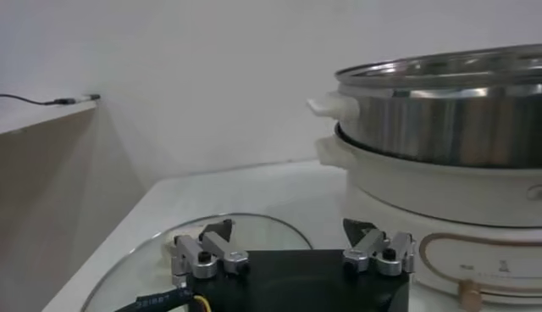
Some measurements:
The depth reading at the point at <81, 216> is 717 mm.
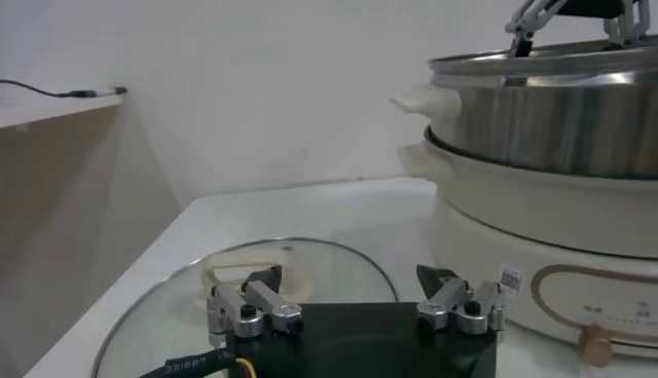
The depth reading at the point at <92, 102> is 532 mm.
